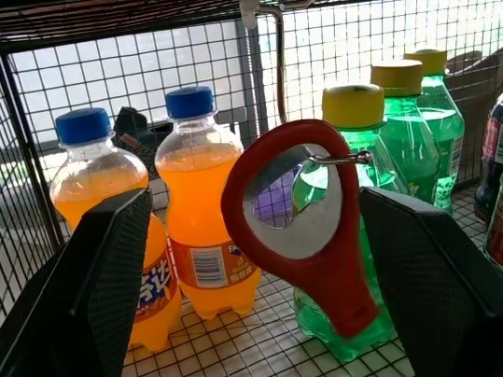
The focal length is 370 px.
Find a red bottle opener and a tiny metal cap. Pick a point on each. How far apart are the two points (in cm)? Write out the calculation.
Red bottle opener: pixel (314, 254), depth ≈ 12.4 cm
Tiny metal cap: pixel (188, 102), depth ≈ 23.7 cm
Difference in the image plane ≈ 9.0 cm
Depth difference = 23.7 − 12.4 = 11.3 cm
Distance = √(difference in the image plane² + depth difference²) = √(9.0² + 11.3²) = 14.4 cm
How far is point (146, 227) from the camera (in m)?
0.101
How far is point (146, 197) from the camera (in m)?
0.103
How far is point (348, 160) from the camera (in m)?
0.120
